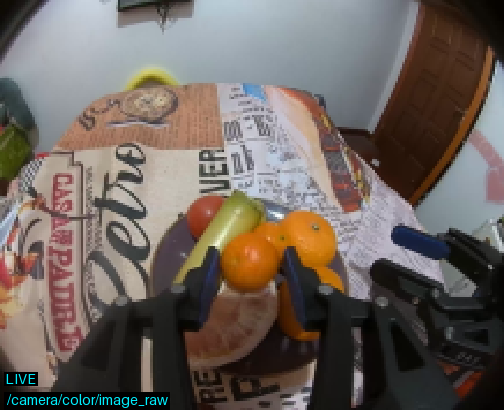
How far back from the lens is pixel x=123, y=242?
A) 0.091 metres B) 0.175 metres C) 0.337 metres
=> B)
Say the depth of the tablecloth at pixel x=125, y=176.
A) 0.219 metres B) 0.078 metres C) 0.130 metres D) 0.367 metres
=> A)
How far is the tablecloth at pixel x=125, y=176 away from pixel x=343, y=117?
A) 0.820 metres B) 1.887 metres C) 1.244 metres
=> B)
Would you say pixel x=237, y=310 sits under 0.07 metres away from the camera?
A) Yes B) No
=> B)
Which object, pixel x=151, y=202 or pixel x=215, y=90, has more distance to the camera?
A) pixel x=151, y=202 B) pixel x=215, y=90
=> B)
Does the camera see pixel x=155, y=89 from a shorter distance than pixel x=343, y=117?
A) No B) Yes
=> B)
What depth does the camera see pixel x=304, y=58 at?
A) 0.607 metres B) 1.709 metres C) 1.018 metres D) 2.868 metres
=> C)
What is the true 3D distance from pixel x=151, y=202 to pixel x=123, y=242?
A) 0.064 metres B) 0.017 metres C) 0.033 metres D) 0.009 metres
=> A)
